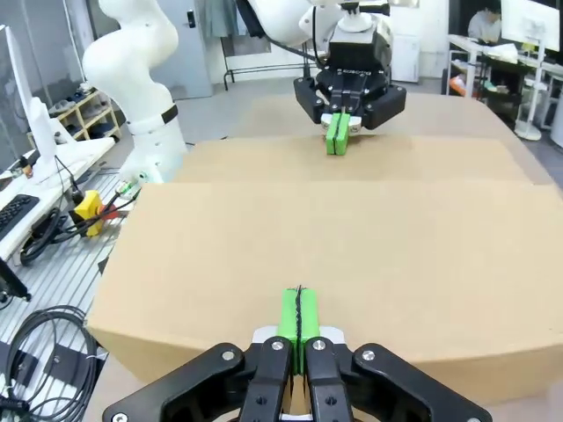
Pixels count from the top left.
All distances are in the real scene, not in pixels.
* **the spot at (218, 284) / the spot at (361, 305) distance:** 8.6 centimeters
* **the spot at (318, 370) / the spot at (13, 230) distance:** 86.0 centimeters
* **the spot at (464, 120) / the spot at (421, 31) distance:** 351.9 centimeters
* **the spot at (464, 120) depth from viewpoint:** 57.1 centimeters
